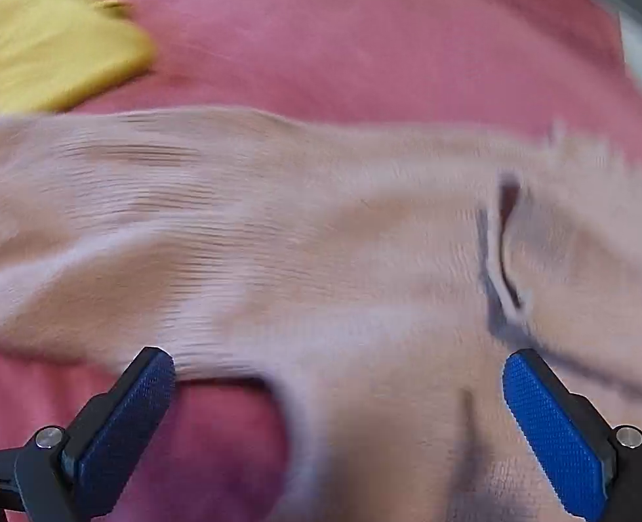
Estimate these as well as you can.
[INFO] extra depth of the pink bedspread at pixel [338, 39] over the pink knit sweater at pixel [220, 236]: 6 inches
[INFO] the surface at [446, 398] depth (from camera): 6 inches
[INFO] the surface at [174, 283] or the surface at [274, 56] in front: The surface at [174, 283]
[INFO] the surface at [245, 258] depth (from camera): 6 inches
